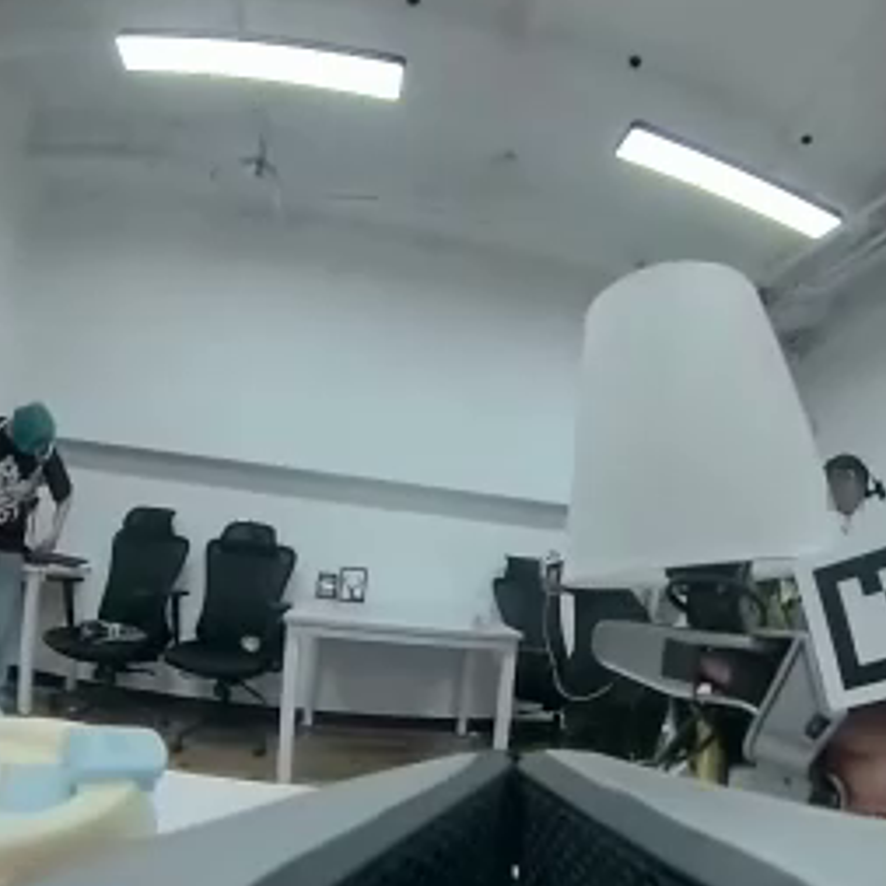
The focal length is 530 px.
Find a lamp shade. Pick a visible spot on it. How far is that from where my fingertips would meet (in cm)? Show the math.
Where the fingertips would meet: at (554, 749), depth ≈ 11.0 cm
Lamp shade: at (695, 446), depth ≈ 24.5 cm
Ahead = object depth - fingertip depth = 24.5 - 11.0 = 13.5 cm
Right of the fingertips ≈ 7.7 cm
Down from the fingertips ≈ -8.2 cm
Distance = √(ahead² + right² + down²) = √(13.5² + 7.7² + (-8.2)²) = 17.6 cm
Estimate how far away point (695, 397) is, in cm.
25.0
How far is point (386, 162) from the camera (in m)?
2.698
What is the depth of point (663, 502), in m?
0.247
